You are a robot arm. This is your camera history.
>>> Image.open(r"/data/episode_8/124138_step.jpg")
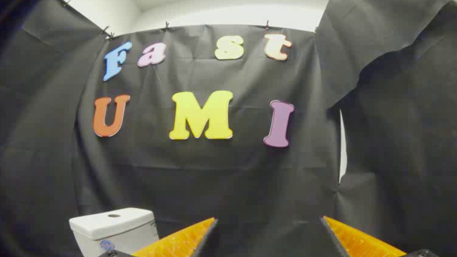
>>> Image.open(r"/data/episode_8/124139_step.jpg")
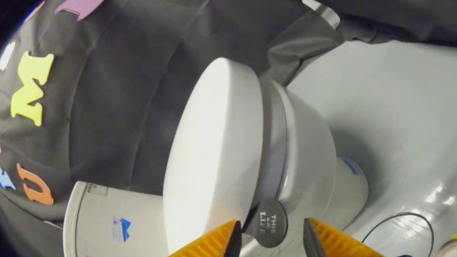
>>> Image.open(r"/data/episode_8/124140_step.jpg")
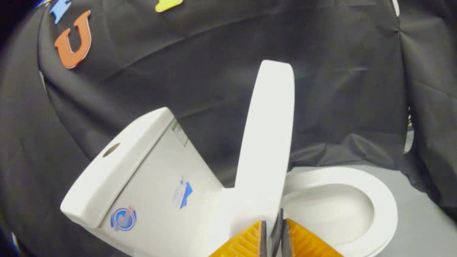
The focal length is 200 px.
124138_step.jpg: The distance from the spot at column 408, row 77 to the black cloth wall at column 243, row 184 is 1.059 m.
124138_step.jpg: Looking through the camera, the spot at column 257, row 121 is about 1.178 m away.
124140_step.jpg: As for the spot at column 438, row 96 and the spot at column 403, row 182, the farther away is the spot at column 403, row 182.
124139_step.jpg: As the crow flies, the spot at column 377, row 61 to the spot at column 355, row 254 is 0.658 m.
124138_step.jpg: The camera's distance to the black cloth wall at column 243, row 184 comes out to 1.100 m.
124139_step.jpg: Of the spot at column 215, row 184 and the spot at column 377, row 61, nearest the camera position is the spot at column 215, row 184.
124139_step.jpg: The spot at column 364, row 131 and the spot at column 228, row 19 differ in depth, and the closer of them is the spot at column 364, row 131.
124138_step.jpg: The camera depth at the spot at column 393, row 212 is 0.553 m.
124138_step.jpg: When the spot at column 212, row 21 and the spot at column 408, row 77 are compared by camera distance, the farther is the spot at column 212, row 21.
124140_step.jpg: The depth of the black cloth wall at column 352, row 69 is 0.700 m.
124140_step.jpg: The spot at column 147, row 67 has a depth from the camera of 0.751 m.
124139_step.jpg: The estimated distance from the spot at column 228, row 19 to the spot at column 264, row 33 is 0.161 m.
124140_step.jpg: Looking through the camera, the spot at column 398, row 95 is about 0.615 m away.
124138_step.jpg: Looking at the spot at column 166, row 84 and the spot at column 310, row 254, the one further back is the spot at column 166, row 84.
